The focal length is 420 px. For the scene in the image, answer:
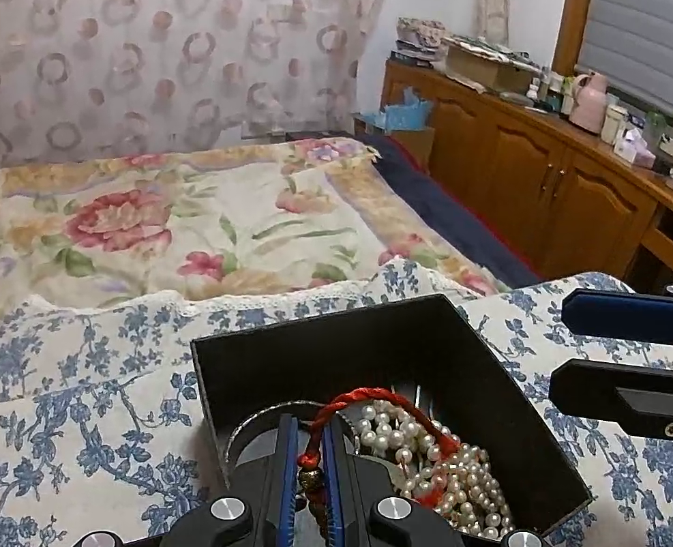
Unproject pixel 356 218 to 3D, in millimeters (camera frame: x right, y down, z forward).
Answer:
(47, -129, 977)

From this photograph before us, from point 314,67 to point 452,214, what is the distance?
1.226 meters

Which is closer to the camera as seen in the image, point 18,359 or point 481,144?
point 18,359

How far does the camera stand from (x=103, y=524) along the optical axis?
0.463 ft

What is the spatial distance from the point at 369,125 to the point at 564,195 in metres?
0.924

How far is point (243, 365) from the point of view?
0.588ft

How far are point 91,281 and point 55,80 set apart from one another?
130.7cm

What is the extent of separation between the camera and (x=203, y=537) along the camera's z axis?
0.205ft

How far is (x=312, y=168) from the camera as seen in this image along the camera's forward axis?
3.892ft

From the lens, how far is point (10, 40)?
1136 millimetres

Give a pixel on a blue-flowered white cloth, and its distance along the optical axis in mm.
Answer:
(39, 459), 158 mm

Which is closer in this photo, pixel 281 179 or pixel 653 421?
pixel 653 421

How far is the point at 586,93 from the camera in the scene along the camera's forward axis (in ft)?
4.280

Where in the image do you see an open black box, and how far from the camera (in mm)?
(380, 350), 209 mm

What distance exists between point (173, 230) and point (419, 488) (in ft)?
2.661

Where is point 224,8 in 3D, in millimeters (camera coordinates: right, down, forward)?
(-462, -1182, 1534)

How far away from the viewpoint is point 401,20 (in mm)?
1914

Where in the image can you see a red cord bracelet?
[371, 393]

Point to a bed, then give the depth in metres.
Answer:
(176, 227), 0.861 metres

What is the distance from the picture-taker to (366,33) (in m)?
1.854

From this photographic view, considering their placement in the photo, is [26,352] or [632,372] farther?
[26,352]
